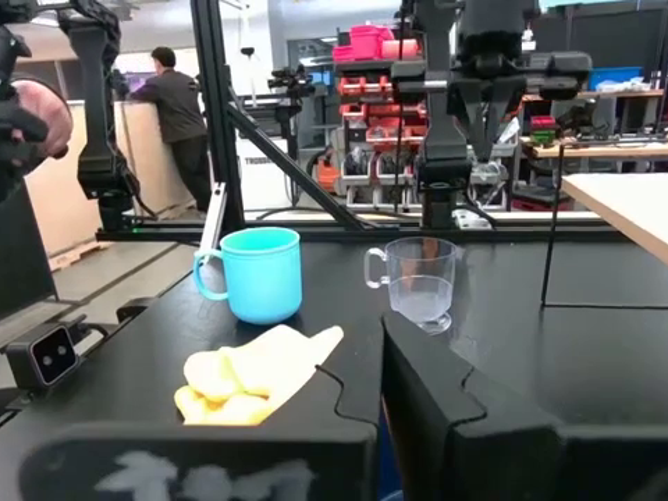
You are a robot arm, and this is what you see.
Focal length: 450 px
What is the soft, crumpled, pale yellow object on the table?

It looks like a piece of cloth.

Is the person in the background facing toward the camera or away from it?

away from it

What's the depth to the spot at pixel (53, 230)? Use metres. Round it.

roughly 3.2 metres

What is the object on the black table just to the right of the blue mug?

a clear cup with a handle

